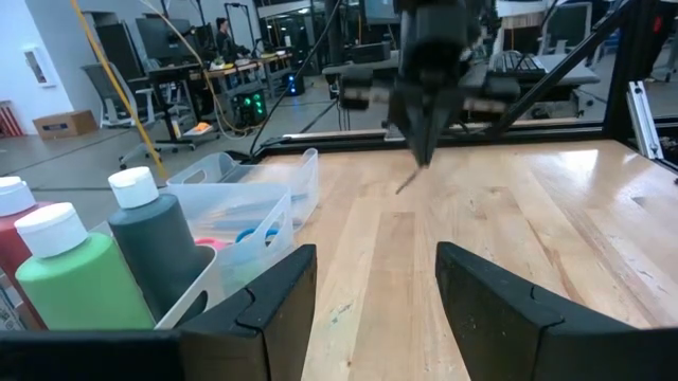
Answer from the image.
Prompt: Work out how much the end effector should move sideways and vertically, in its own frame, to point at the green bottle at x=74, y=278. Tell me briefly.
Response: You'd move 16.1 centimetres left and 5.5 centimetres down.

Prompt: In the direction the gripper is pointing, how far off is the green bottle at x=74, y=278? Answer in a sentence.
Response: Projected onto the approach axis, the distance from the fingertips to the green bottle at x=74, y=278 comes to 6.6 centimetres.

